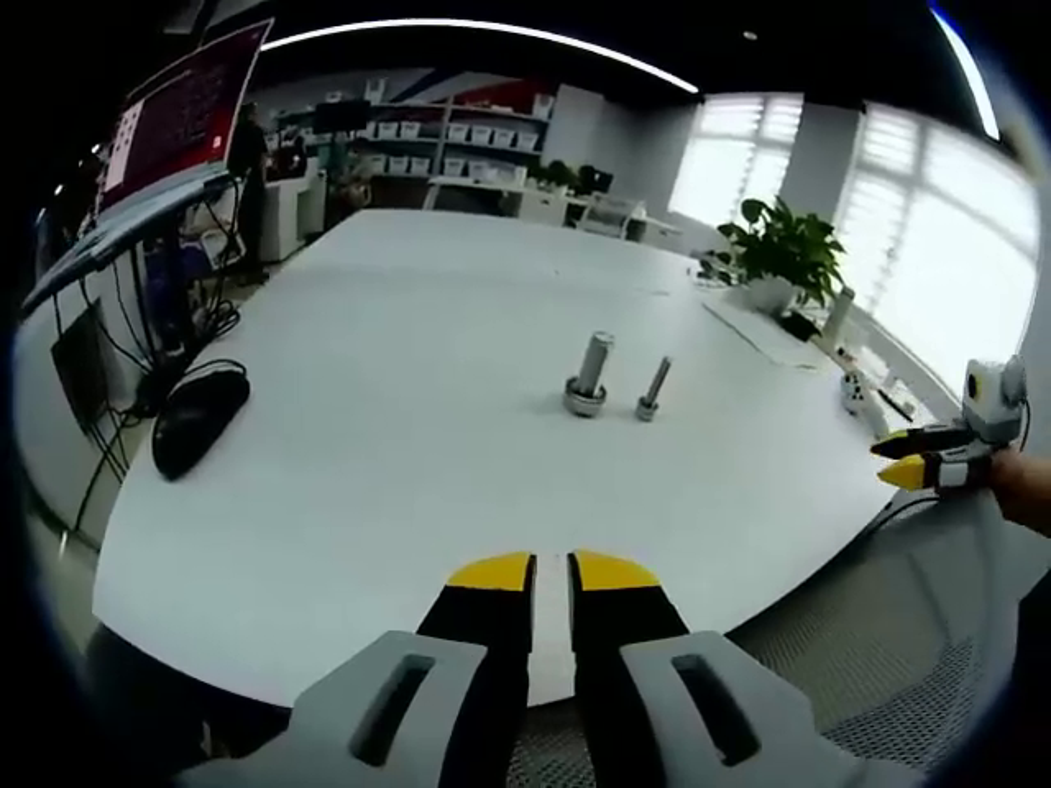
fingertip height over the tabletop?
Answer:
To bring its tips level with the tabletop, the hand must descend 2.6 inches.
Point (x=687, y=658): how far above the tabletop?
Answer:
Relative to the tabletop, the height of point (x=687, y=658) is 4.4 inches.
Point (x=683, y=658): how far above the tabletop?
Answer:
Relative to the tabletop, the height of point (x=683, y=658) is 4.4 inches.
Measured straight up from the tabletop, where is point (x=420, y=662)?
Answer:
Relative to the tabletop, the height of point (x=420, y=662) is 3.9 inches.
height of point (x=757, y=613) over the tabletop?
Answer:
Point (x=757, y=613) is 0.0 inches above the tabletop.
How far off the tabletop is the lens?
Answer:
The camera is 7.1 inches above the tabletop.
